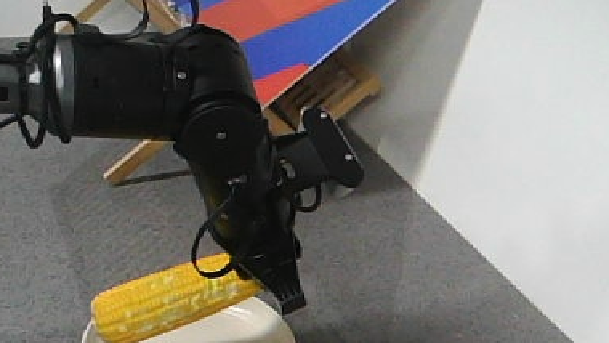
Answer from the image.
To reach the yellow corn cob from the image centre, should the gripper move away from or towards the image's right edge?
Answer:
away from
If you stood in front of the camera looking at it, would the yellow corn cob be on your left?
Answer:
no
